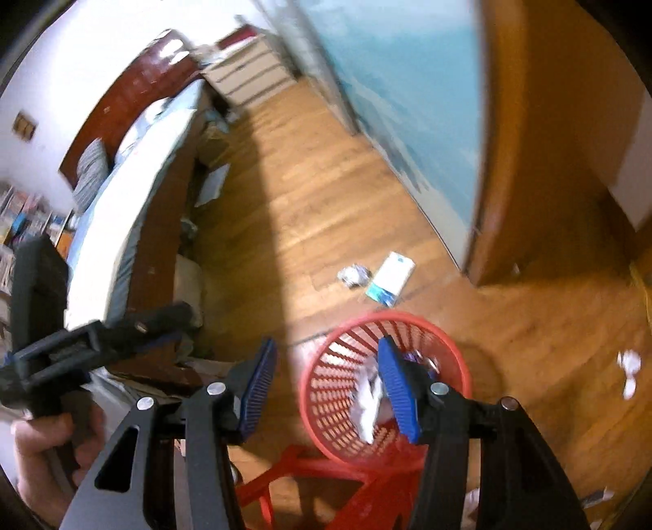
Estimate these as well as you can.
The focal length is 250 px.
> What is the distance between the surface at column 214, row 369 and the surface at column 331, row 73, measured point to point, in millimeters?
1015 mm
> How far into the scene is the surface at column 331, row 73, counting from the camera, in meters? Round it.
0.67 m
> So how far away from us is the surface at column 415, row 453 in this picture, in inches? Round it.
13 in
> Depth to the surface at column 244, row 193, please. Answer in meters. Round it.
1.08 m
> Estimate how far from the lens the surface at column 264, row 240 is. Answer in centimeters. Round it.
91 cm
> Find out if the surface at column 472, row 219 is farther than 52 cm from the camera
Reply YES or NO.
NO
